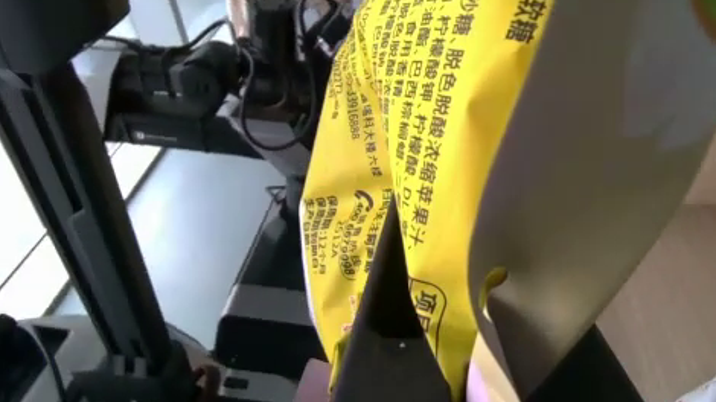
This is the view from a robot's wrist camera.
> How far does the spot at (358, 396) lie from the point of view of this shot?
approx. 7.0 cm
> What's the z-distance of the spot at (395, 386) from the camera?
approx. 7.1 cm
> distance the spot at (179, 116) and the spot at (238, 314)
approx. 24.2 cm
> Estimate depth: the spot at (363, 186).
approx. 11.0 cm
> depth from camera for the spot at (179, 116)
approx. 60.7 cm
